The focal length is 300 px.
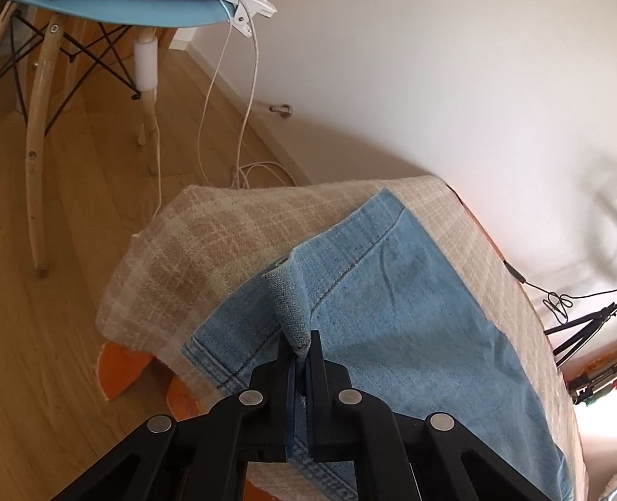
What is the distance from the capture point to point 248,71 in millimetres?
858

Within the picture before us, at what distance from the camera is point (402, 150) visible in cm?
65.7

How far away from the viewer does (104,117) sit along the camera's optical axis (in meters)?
0.574

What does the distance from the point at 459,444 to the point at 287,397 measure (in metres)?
0.048

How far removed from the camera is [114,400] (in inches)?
12.59

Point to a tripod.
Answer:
(583, 333)

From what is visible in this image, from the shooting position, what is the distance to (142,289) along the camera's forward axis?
163 millimetres

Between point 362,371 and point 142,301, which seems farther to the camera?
point 142,301

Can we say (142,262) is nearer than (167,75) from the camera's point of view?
Yes

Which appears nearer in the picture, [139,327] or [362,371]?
[362,371]

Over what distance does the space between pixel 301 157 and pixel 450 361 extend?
0.756 meters

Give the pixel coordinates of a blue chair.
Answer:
(103, 6)

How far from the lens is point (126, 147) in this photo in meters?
0.572

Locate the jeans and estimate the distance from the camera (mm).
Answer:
[401,327], 173 mm

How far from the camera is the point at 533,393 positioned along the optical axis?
0.811 feet

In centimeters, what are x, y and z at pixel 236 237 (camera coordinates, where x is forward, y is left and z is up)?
(16.2, 4.0, 0.7)

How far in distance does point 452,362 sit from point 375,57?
71.2cm

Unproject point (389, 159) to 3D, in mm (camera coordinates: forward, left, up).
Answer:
(686, -199, 225)

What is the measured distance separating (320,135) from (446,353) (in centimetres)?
71.5

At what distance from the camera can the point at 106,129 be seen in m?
0.563
